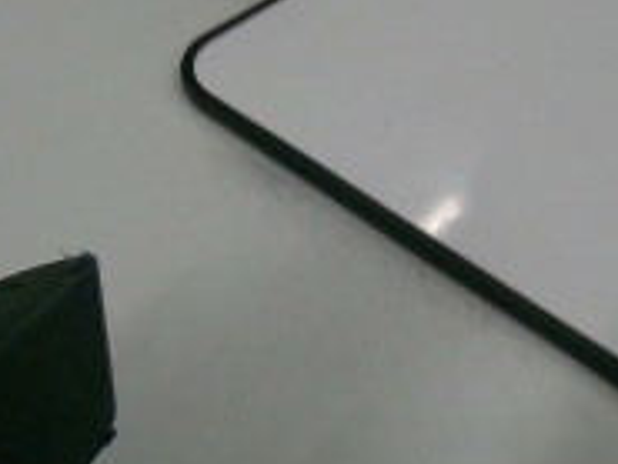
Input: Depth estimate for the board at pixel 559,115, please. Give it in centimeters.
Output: Approximately 18.9 cm
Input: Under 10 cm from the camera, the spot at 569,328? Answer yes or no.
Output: No
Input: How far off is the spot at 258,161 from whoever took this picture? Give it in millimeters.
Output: Approximately 182 mm
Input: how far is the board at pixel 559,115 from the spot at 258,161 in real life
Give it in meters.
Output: Approximately 0.081 m
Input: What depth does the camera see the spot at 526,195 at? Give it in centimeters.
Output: Approximately 17.2 cm
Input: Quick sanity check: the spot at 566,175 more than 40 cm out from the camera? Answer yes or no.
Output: No
